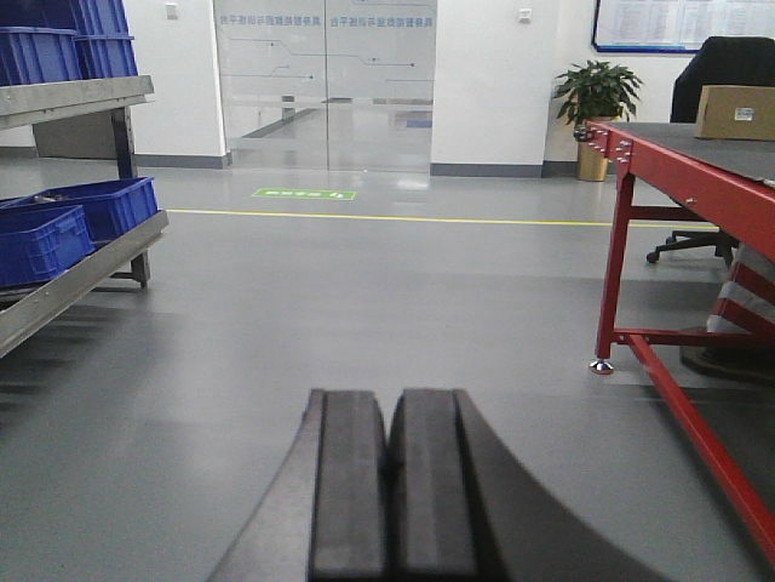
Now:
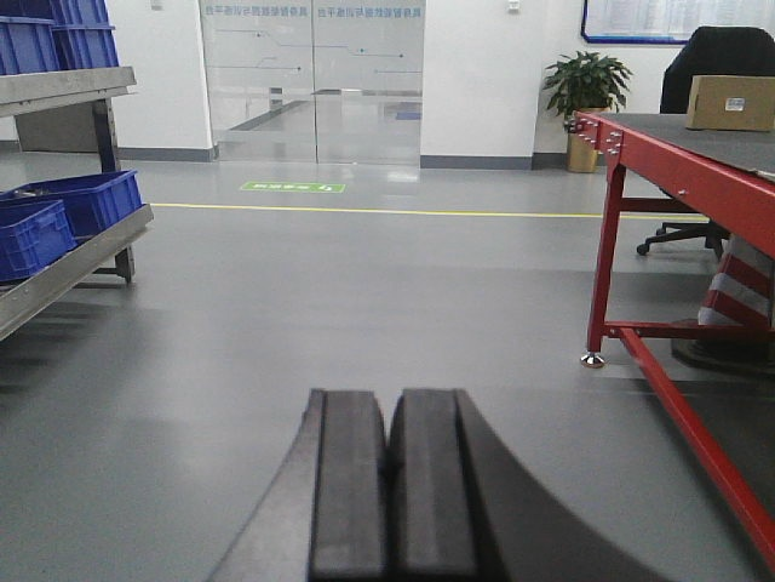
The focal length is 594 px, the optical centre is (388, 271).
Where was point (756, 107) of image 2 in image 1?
[764, 117]
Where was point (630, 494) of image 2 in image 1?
[637, 499]
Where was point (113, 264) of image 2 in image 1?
[129, 269]
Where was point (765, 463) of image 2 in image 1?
[773, 470]
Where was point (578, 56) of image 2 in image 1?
[588, 65]
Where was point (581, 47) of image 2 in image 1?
[592, 57]
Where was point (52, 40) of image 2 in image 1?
[75, 50]
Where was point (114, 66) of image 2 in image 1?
[133, 75]
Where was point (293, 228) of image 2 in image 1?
[305, 234]
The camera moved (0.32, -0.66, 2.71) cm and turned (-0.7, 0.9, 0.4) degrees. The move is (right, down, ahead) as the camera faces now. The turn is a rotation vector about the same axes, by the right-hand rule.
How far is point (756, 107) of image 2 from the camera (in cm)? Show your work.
In image 1: (764, 117)
Lens distortion: small
Without the rotation = (764, 117) rotated by (0.7, -0.9, -0.4) degrees = (751, 108)
Disparity in x = 751 − 756 = -5 px, too small to triangulate
Depth ≈ 166.0 cm
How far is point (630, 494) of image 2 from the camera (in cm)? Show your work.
In image 1: (637, 499)
Lens distortion: small
Without the rotation = (637, 499) rotated by (0.7, -0.9, -0.4) degrees = (627, 488)
Disparity in y = 488 − 494 = -6 px, too small to triangulate
Depth ≈ 141.6 cm
